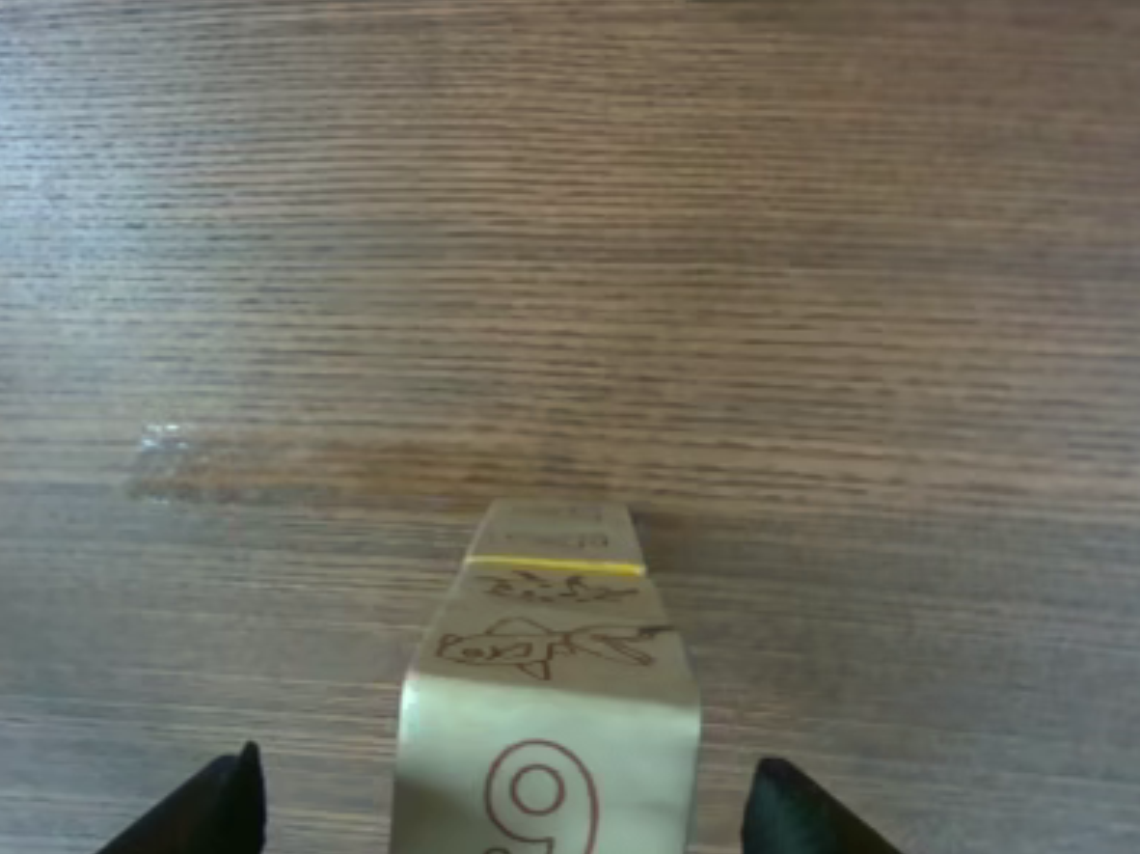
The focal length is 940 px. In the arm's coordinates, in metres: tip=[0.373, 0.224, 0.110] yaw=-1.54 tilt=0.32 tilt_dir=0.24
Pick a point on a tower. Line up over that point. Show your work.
Tower: pixel (548, 774)
Spot straight below the gripper: (501, 802)
Offset right in the picture ≈ 0.005 m
Offset up in the picture ≈ 0.004 m
Picture right, in the arm's axes = (cos(yaw), sin(yaw)) = (cos(-1.54), sin(-1.54)) = (0.031, -1.000)
Picture up, in the arm's axes = (-sin(yaw), cos(yaw)) = (1.000, 0.031)
Move = offset right × picture right + offset up × picture up = 0.005 × (0.031, -1.000) + 0.004 × (1.000, 0.031) = (0.004, -0.005) m
New position = tip + move = (0.373, 0.224) + (0.004, -0.005) = (0.377, 0.219) m
Distance to move = √(0.004² + (-0.005)²) = 0.006 m
Already lined up (within 0.02 m)? 0.006 < 0.02, so yes
